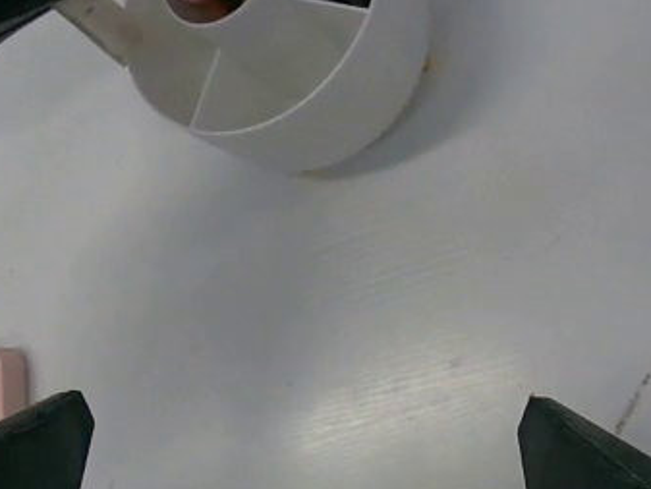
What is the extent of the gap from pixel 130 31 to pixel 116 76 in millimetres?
148

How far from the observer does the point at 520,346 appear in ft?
1.251

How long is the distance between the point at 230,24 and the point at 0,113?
30.7cm

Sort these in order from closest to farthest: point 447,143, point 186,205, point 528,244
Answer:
point 528,244 < point 447,143 < point 186,205

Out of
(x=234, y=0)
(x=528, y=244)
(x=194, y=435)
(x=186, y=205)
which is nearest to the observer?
(x=234, y=0)

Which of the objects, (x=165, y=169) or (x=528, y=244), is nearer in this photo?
(x=528, y=244)

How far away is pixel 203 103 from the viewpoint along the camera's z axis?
1.246ft

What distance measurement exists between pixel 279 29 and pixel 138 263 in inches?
7.87

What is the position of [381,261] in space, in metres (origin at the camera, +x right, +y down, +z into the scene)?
(0.031, 0.010, 0.424)

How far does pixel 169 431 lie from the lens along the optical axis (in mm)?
465

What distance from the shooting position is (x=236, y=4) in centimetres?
36.3

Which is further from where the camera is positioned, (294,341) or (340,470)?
(294,341)

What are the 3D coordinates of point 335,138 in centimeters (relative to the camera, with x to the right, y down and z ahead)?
(0.5, -5.4, 39.6)

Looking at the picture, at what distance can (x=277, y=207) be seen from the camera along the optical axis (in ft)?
1.511

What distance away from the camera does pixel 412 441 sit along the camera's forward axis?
396 mm

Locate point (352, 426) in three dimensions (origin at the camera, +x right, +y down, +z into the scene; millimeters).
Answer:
(15, 101, 413)

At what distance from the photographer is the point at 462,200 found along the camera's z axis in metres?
0.410

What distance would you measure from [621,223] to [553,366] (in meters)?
0.077

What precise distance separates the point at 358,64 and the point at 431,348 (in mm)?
150

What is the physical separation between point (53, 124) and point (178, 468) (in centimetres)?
26.7

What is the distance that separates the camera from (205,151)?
1.614ft

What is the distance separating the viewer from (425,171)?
1.386 ft

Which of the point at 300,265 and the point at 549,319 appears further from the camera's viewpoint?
the point at 300,265
